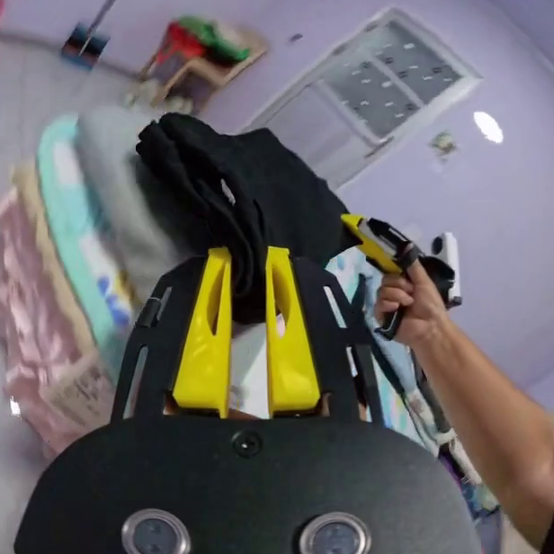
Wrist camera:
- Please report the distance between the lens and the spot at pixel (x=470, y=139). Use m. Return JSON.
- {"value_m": 1.54}
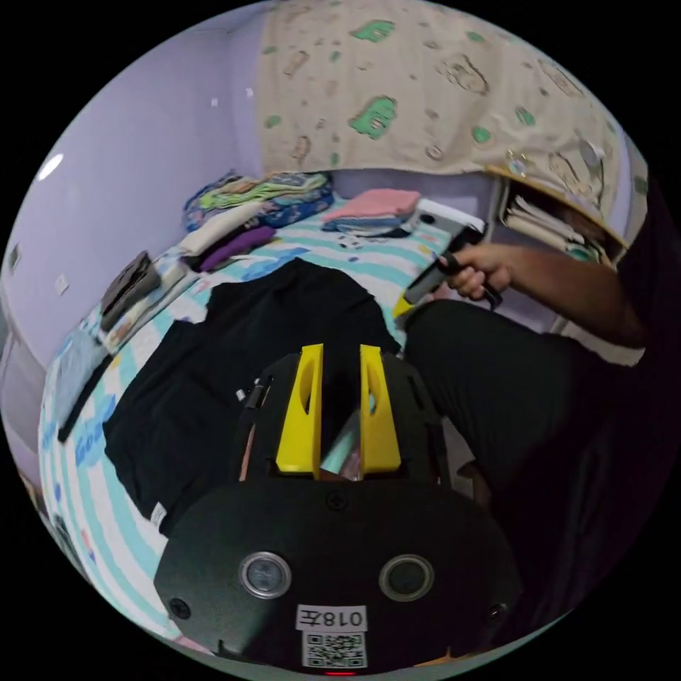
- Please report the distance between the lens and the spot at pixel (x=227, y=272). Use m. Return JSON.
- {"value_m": 0.67}
